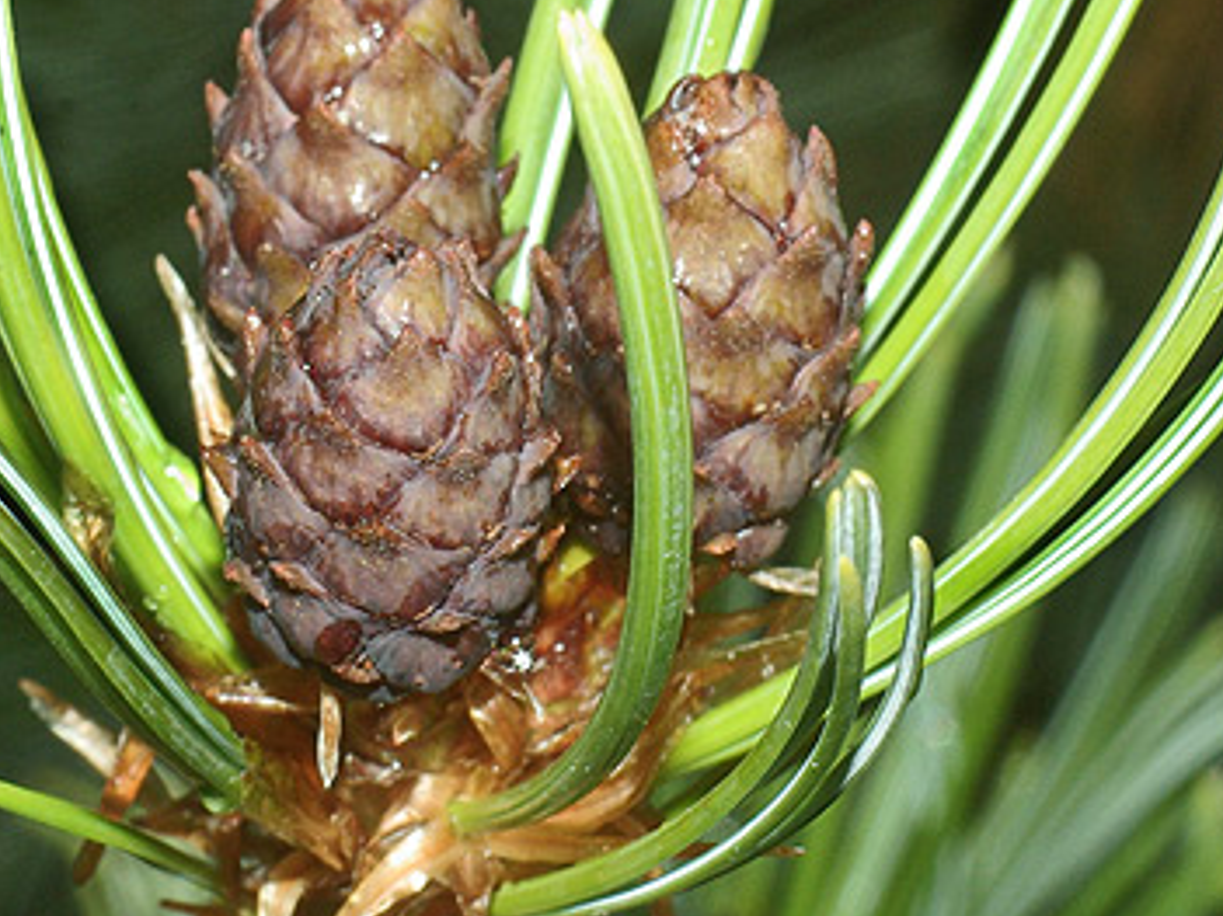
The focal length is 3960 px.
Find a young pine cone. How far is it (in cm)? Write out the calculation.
Position in the image: (726, 318)
Opposite edges: (698, 545), (754, 74)
Size in pixels = sqrt((754 - 698)^2 + (545 - 74)^2) = 474 px
Real size ≈ 1.7 cm
Distance from the camera = focal length * real size / size in pixels = 3960 * 1.7 / 474 = 14.2 cm
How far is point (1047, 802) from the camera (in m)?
0.20
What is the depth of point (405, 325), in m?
0.14
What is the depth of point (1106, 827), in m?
0.19
